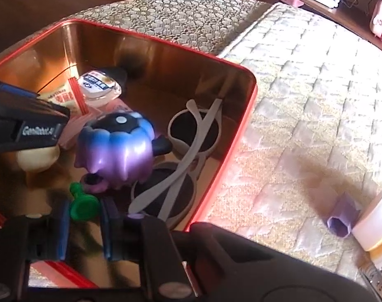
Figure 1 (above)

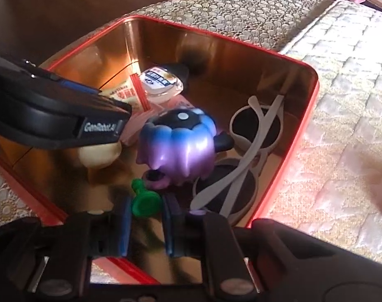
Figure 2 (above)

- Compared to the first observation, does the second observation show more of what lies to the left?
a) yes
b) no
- a)
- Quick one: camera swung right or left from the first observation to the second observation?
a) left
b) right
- a)
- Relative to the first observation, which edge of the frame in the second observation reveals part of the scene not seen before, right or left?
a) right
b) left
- b)
